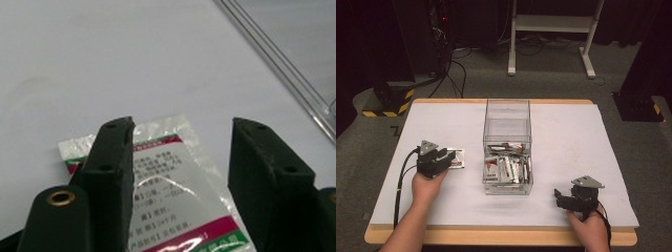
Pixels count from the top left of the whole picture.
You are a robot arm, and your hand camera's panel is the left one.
[request] I need to know: is the point at (289, 34) over 100 mm from the camera? Return a boolean.
[reply] true
[request] Find the depth of the point at (272, 61). (in mm) Leave out the unit.
[reply] 234
[request] Which is the far one, the point at (176, 17) or the point at (31, 176)?
[reply] point at (176, 17)
[request] What's the camera depth reading for the point at (179, 130) (mm)? Leave out the unit.
[reply] 183
[request] How far is the point at (3, 170) from where the picture was taken (mm)? Leave out the unit.
[reply] 151
[request] In this picture, how far from the camera is the point at (251, 57) (mm)? Leave out the unit.
[reply] 238
[request] Let me check the distance from the point at (179, 130) to the point at (251, 57). (in mm) Leave out the unit.
[reply] 91
